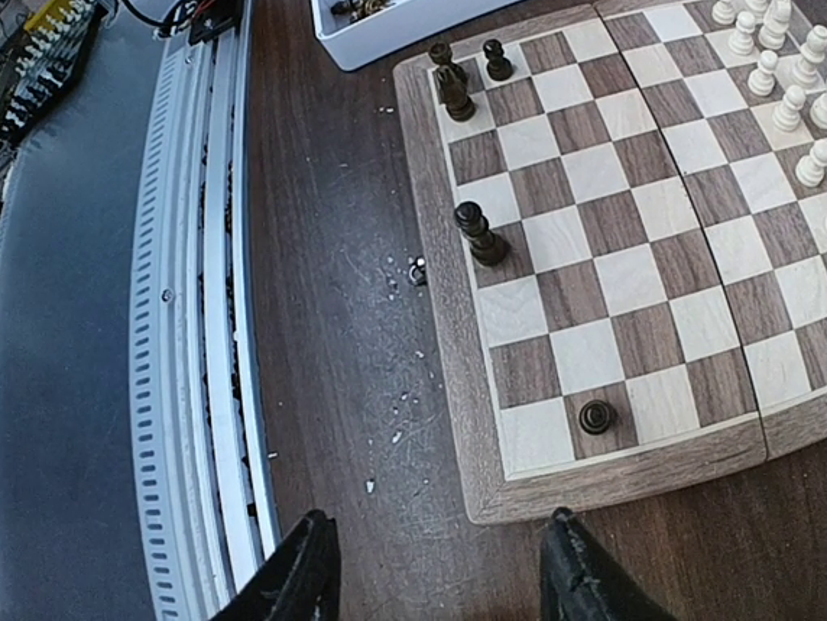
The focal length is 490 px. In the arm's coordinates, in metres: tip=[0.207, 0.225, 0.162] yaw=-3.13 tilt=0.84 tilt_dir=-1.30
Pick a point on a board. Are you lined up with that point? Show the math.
Board: at (671, 288)
Where the gripper would land if it went straight down: (518, 492)
Offset right in the image ≈ 0.081 m
Offset up in the image ≈ 0.087 m
Image right, in the arm's axes = (cos(yaw), sin(yaw)) = (cos(-3.13), sin(-3.13)) = (-1.000, -0.012)
Image up, in the arm's axes = (-sin(yaw), cos(yaw)) = (0.012, -1.000)
Move = offset right · image right + offset up · image up = 0.081 · (-1.000, -0.012) + 0.087 · (0.012, -1.000) = (-0.080, -0.088) m
Goal = tip + move = (0.207, 0.225) + (-0.080, -0.088) = (0.127, 0.137) m
Length of the move = √((-0.080)² + (-0.088)²) = 0.119 m
Lined up (within 0.02 m)? 0.119 ≥ 0.02, so no
